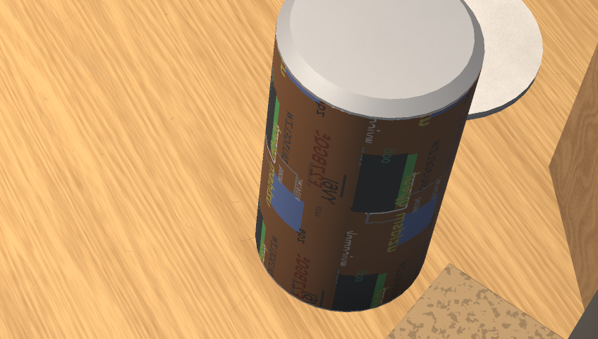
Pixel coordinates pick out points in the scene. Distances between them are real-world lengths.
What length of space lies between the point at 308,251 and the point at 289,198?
0.03 metres

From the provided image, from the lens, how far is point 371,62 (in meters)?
0.39

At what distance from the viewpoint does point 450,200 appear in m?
0.52

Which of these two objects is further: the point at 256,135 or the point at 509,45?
the point at 509,45

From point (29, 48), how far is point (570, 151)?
0.23 m

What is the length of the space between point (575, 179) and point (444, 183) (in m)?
0.08

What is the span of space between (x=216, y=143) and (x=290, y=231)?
8.6cm

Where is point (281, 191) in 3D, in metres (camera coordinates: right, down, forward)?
(-0.006, 0.007, 0.440)

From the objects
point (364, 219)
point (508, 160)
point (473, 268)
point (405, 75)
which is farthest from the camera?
point (508, 160)

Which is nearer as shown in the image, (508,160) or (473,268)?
(473,268)

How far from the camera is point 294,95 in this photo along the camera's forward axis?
399mm

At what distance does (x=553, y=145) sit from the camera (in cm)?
53.9

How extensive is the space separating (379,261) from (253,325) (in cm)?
5.6

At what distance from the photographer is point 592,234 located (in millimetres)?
482

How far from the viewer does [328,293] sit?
1.536 feet

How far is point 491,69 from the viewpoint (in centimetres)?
55.6

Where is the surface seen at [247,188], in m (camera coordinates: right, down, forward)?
(-0.021, 0.007, 0.513)

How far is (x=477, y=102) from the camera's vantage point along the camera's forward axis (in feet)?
1.78

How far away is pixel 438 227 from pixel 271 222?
0.267 feet

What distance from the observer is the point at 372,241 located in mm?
441

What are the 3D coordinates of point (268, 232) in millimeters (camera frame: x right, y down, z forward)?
(-11, 23, 468)

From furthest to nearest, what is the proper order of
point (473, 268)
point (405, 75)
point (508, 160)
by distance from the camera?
1. point (508, 160)
2. point (473, 268)
3. point (405, 75)
